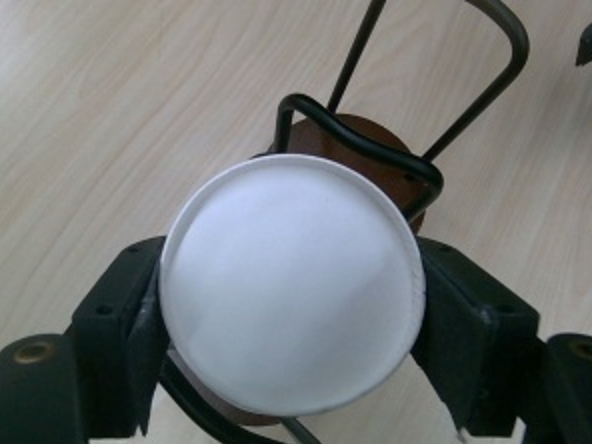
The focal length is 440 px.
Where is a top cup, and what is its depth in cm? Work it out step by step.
Pixel: (291, 249)
Edges: (161, 285), (425, 285)
Size in pixels = 425 - 161 = 264 px
Real size: about 5.0 cm
Distance from the camera = focal length * real size / size in pixels = 440 * 5.0 / 264 = 8.3 cm
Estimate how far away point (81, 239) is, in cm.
26.9
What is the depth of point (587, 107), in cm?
30.8
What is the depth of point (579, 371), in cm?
6.0
